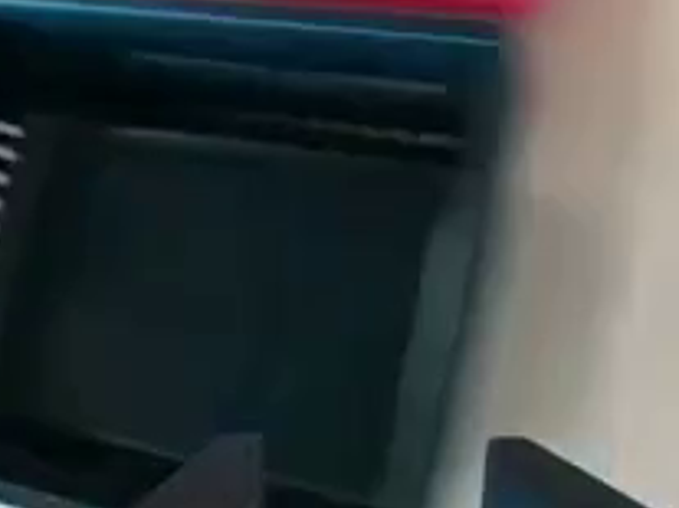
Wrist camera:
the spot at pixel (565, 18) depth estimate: 0.43m
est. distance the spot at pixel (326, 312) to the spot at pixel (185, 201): 0.05m
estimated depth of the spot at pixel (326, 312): 0.27m
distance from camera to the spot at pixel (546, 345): 0.40m
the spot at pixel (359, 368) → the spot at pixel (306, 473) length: 0.03m
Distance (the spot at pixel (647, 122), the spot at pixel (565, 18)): 0.06m
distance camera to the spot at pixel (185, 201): 0.29m
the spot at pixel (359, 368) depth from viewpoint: 0.26m
